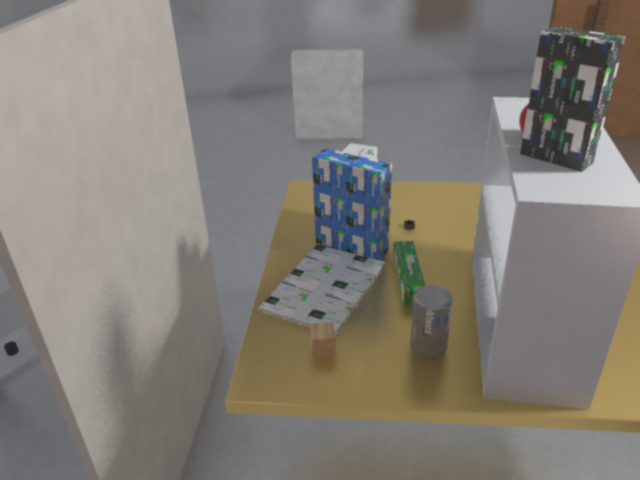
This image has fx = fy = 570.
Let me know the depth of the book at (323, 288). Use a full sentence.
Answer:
The distance from the camera to the book at (323, 288) is 117.1 centimetres.
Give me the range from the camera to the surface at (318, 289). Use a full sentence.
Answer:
The scene depth at the surface at (318, 289) is 116.9 centimetres.
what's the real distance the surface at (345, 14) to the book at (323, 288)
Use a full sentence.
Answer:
The real-world distance between the surface at (345, 14) and the book at (323, 288) is approximately 340.2 centimetres.
